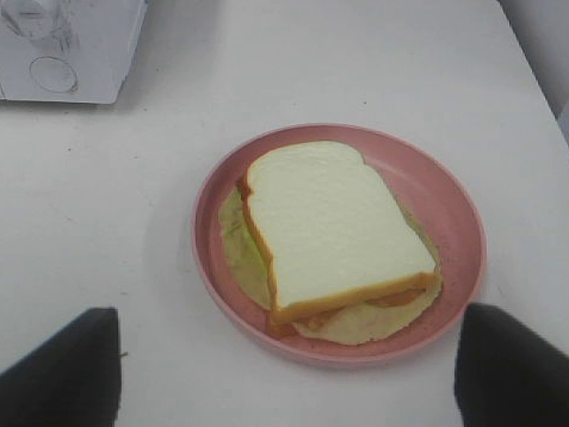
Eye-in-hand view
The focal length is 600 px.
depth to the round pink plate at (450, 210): 44.6 cm
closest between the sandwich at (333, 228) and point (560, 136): The sandwich at (333, 228)
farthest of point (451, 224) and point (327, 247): Point (451, 224)
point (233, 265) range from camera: 40.3 cm
